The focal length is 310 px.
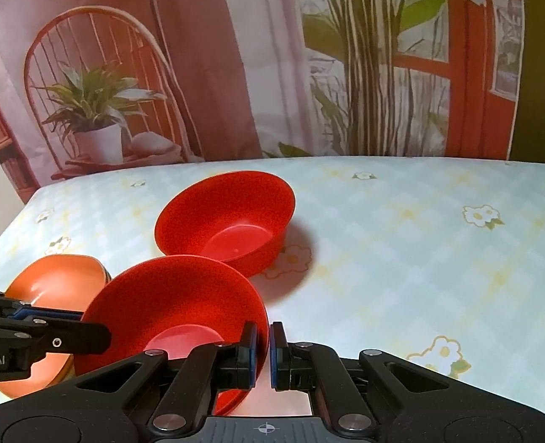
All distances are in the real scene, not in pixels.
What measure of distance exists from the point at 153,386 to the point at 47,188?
63.5 cm

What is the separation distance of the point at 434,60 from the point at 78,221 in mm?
518

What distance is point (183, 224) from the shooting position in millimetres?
274

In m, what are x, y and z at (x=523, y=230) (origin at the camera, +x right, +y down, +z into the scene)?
(0.247, 0.000, 0.236)

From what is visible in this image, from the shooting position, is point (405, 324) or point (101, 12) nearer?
point (405, 324)

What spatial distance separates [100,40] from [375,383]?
0.572 meters

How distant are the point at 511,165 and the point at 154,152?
1.897 feet

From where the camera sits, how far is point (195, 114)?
0.480m

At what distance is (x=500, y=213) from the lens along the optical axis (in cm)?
25.9

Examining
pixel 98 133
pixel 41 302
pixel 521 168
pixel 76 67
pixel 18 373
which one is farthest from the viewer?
pixel 98 133

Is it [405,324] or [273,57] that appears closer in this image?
[405,324]

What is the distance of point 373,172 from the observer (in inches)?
13.68

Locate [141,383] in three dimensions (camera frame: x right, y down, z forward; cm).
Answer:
(-3.2, 3.9, 6.4)

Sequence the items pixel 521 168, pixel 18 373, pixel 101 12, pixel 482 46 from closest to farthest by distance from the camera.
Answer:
1. pixel 18 373
2. pixel 482 46
3. pixel 521 168
4. pixel 101 12

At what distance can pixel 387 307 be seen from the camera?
0.208 metres

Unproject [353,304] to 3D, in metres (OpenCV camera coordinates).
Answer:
(0.059, 0.059, 0.217)

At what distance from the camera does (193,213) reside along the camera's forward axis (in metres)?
0.283

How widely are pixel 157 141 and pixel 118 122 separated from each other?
0.087m

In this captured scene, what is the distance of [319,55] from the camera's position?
36.8 centimetres

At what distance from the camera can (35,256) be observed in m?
0.340

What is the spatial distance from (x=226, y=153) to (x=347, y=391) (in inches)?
19.30

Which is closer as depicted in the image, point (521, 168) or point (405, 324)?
point (405, 324)

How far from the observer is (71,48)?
41.6cm
